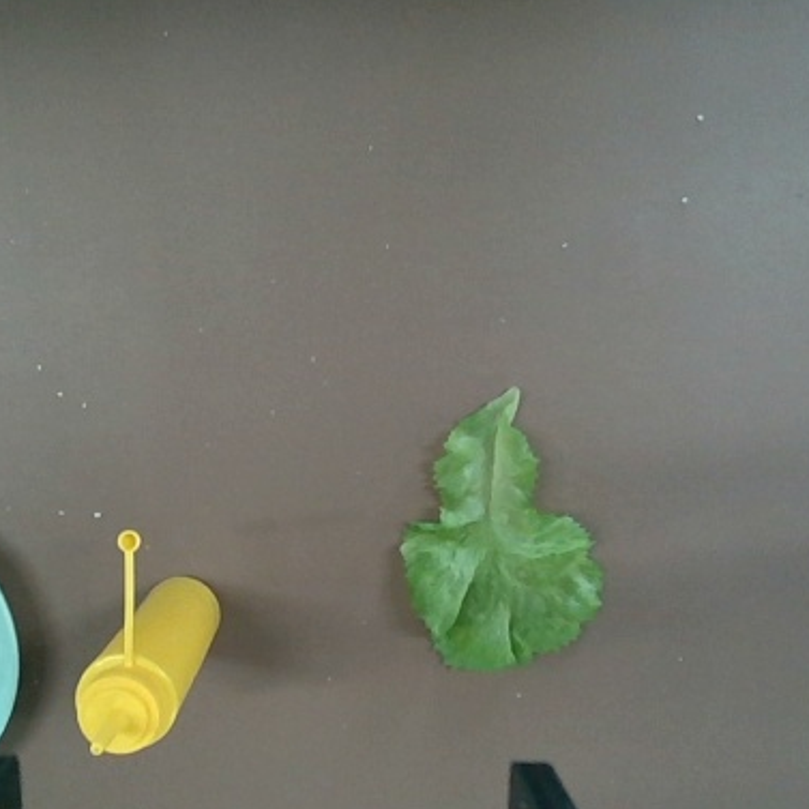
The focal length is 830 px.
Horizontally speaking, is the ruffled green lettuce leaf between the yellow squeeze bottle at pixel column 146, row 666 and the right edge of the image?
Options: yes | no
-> yes
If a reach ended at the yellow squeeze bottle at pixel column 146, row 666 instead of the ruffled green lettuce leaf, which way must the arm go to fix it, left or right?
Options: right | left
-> right
